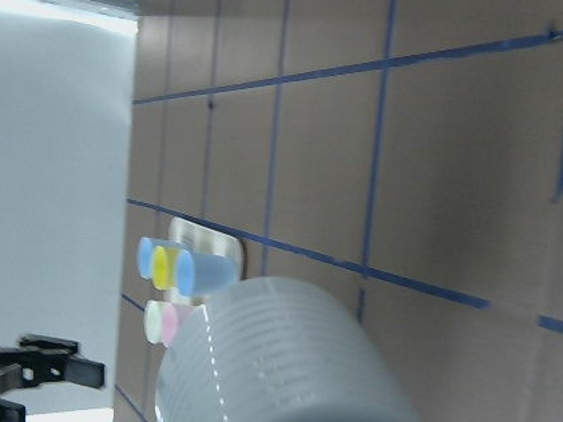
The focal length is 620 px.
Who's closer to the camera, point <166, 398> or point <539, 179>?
point <166, 398>
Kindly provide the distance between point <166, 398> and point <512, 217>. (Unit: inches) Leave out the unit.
18.4
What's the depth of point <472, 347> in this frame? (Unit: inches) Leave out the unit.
23.3
